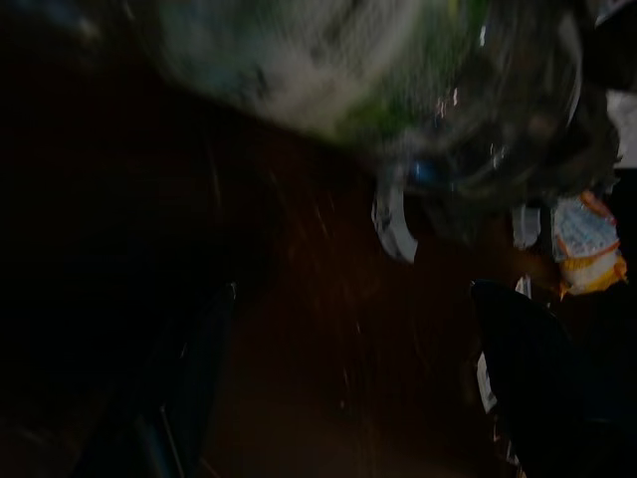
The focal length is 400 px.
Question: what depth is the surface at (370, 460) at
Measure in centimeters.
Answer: Somewhere near 17.3 centimeters.

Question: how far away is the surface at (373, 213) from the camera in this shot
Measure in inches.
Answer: Its depth is about 6.0 inches.

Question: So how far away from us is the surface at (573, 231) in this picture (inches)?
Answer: That's 13.6 inches.

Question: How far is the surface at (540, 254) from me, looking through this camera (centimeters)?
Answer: Looks like 32.9 centimeters.

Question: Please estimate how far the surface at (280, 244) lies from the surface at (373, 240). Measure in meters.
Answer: They're about 0.047 meters apart.

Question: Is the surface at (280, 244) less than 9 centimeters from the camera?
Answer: No.

